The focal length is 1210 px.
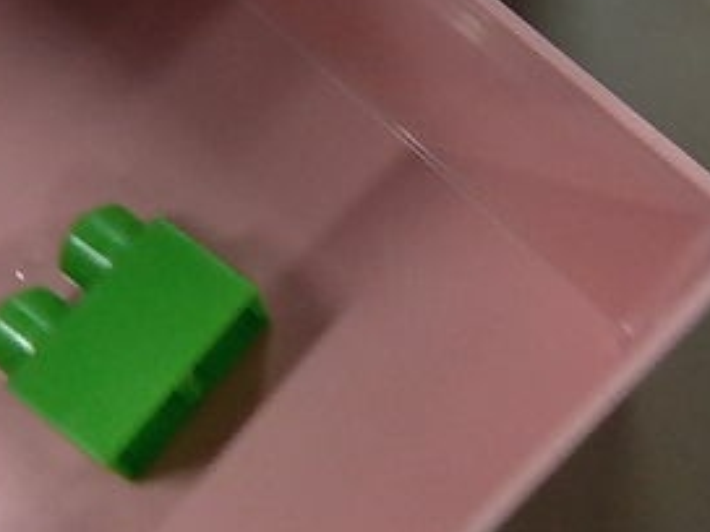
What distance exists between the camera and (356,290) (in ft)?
1.20

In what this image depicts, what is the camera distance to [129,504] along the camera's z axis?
0.35m

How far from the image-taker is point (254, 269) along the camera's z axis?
0.37 metres

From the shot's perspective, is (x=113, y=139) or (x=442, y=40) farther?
(x=113, y=139)

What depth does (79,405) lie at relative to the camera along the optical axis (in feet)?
1.07

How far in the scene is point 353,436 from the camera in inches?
13.89

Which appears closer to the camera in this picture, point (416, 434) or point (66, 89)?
point (416, 434)

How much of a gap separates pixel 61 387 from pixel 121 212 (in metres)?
0.06

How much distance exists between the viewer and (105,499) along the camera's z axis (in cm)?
35.3

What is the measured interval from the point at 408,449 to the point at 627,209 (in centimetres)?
9.9

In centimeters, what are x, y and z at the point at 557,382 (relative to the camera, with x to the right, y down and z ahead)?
(5.9, 3.4, 35.3)

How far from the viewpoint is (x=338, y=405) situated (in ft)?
1.17

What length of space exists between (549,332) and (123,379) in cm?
12.3

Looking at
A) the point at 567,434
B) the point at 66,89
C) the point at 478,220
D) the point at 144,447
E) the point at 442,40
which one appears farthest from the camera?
the point at 66,89

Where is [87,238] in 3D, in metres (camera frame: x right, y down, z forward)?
(-0.075, -0.008, 0.348)

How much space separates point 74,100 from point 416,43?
12.8cm

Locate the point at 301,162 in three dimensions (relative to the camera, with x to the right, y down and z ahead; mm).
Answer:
(-17, -32, 381)

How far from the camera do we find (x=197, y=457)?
354 mm

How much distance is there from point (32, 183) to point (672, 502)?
0.22m

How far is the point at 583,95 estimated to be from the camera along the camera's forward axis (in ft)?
0.89

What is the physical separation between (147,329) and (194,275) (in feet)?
0.06

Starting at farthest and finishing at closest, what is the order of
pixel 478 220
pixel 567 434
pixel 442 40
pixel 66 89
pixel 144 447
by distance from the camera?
pixel 66 89, pixel 478 220, pixel 144 447, pixel 442 40, pixel 567 434

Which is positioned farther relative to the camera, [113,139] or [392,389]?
[113,139]
